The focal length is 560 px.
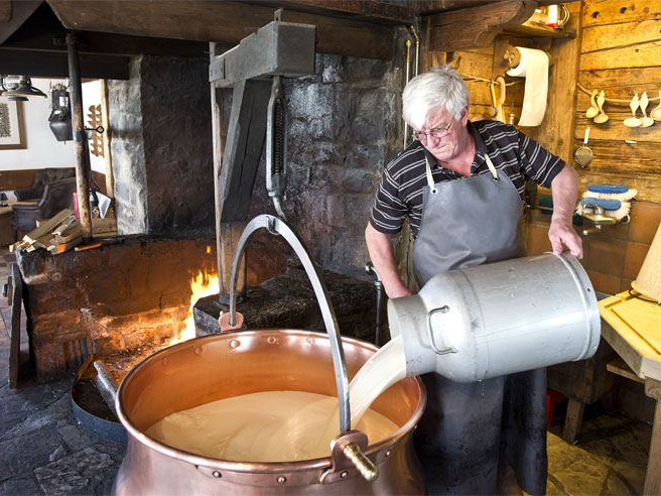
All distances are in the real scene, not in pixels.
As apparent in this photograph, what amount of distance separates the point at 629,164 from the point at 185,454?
352cm

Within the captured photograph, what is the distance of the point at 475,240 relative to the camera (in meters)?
2.07

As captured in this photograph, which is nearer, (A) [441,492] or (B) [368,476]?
(B) [368,476]

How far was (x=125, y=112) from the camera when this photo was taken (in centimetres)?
488

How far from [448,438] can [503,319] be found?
734 mm

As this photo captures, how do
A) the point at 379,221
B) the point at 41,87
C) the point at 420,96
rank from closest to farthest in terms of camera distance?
the point at 420,96, the point at 379,221, the point at 41,87

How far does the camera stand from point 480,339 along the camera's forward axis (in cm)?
152

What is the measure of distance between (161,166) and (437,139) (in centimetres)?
334

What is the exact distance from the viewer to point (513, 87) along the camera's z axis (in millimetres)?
3894

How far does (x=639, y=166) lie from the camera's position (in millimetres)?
3655

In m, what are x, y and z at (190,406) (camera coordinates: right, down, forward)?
(-0.50, 0.57, 2.00)

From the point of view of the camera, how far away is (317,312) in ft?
10.6

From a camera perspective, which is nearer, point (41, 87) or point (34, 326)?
point (34, 326)

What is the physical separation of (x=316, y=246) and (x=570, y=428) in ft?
6.61

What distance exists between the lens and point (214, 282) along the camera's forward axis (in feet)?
15.8

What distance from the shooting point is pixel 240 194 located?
2939 mm

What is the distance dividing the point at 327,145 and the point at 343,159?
6.7 inches

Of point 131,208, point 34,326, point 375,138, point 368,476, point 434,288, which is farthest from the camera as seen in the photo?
point 131,208

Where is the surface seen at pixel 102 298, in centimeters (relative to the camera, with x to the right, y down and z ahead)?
(-174, 39, 424)

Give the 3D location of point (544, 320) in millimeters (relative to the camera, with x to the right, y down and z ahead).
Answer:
(595, 200, 1562)

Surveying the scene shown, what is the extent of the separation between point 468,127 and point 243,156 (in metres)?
1.12

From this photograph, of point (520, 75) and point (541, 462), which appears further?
point (520, 75)

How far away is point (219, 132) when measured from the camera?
2.98m
